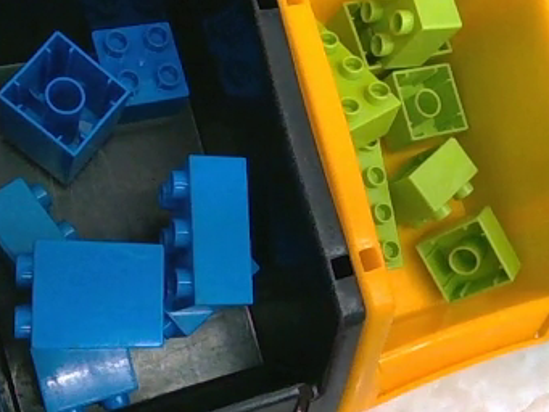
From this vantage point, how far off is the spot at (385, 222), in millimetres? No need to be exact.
around 267 mm
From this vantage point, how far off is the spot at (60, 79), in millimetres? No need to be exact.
around 214 mm
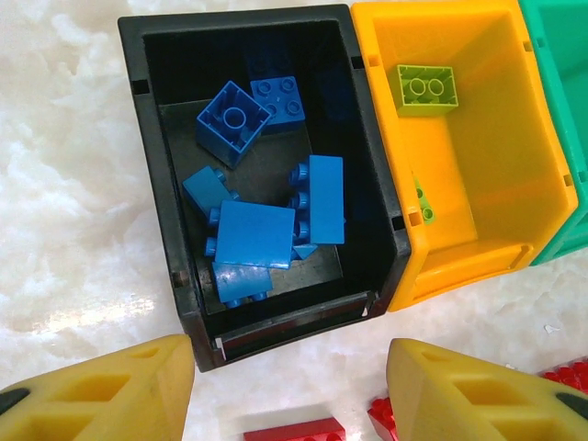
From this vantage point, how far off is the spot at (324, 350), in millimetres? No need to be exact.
around 253 mm
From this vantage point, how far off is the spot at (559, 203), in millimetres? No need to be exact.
around 223 mm
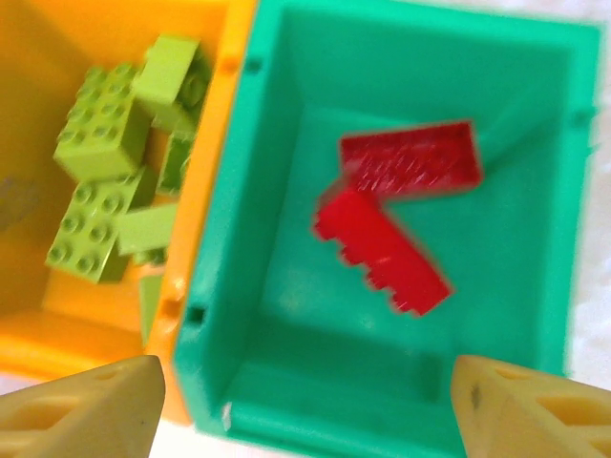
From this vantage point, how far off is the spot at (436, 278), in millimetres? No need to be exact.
around 150 mm
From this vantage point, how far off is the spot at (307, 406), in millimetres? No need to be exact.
around 155 mm
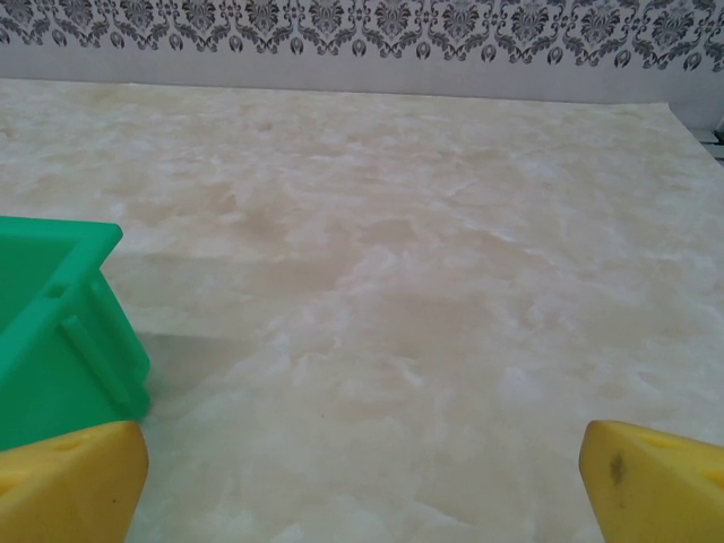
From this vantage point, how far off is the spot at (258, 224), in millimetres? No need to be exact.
around 289 mm
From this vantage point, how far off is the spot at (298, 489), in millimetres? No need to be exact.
around 170 mm
